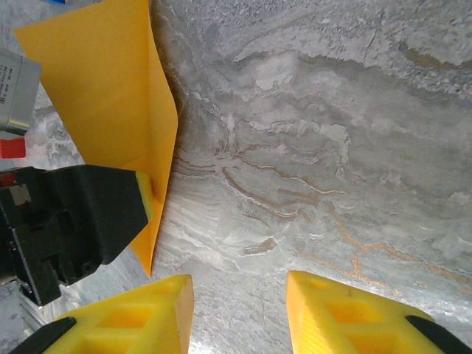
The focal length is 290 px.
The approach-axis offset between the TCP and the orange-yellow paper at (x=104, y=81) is 0.140 metres.
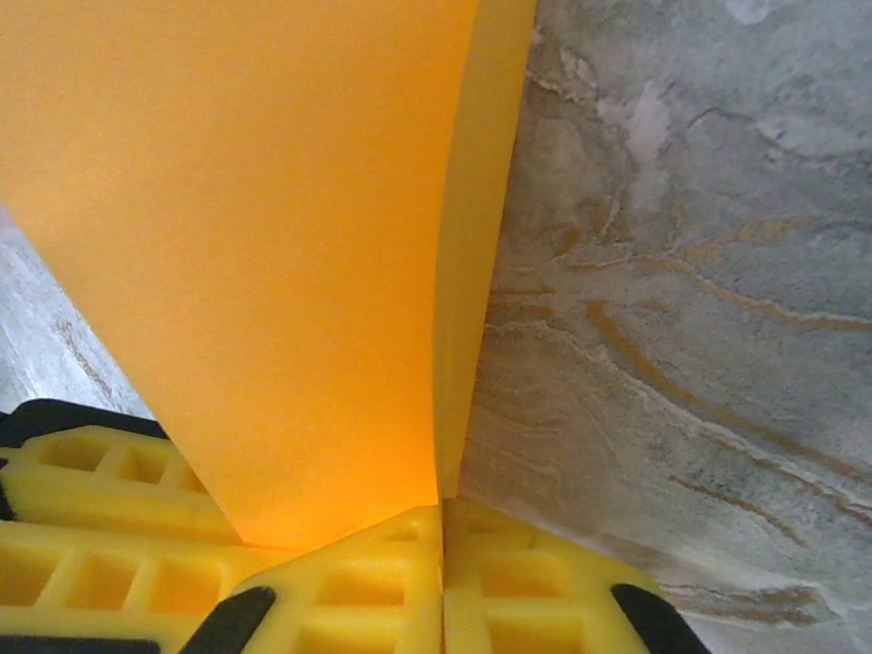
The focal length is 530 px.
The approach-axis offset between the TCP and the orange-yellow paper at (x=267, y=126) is 0.027 metres.
